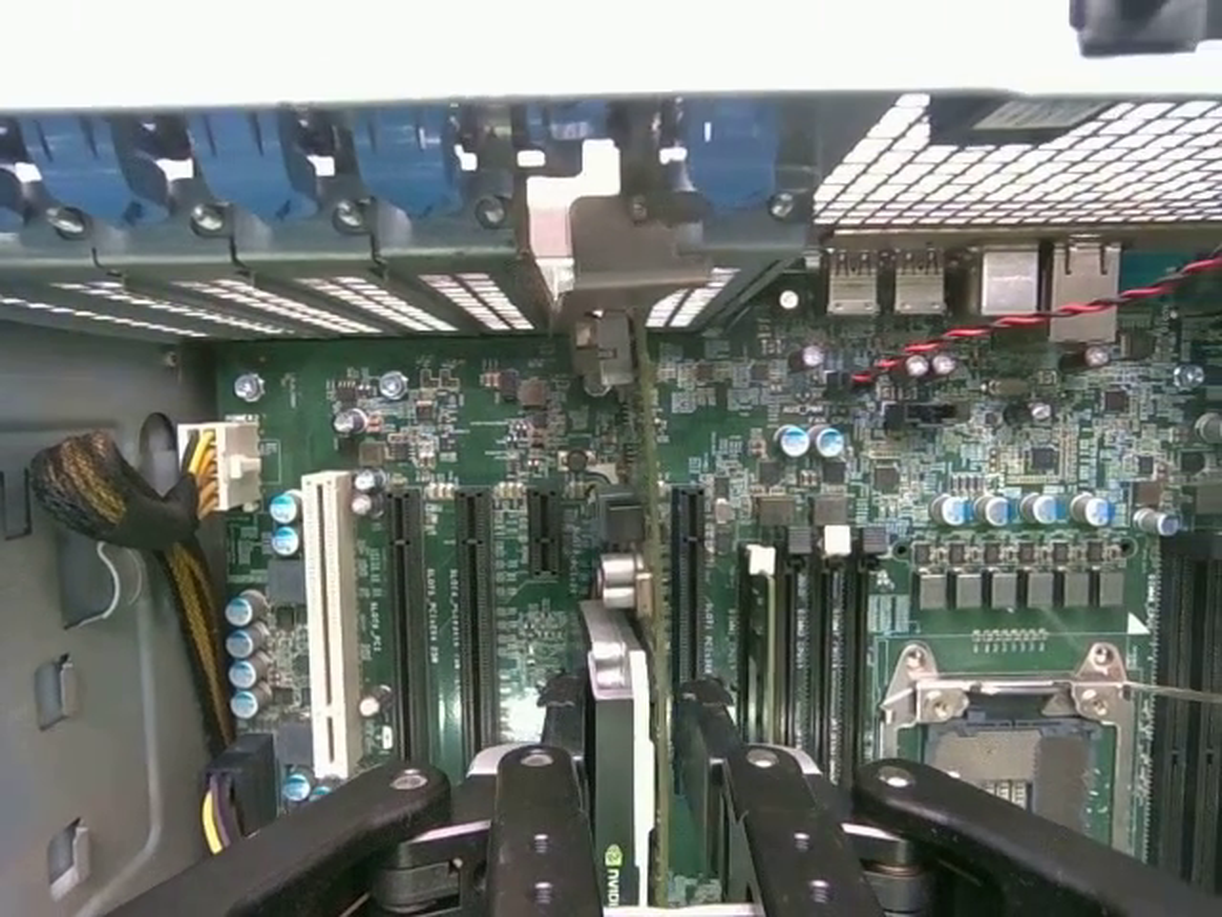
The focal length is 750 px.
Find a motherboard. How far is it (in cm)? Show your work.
Location: (909, 558)
Opposite edges: (229, 572), (1166, 577)
Apparent size = √((1166 − 229)² + (577 − 572)²) = 937 px
Physical size ≈ 27.8 cm
Depth = focal length × physical size / apparent size = 750 × 27.8 / 937 = 22.3 cm
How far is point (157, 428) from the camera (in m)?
0.20
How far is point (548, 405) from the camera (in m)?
0.22
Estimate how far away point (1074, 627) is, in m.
0.22
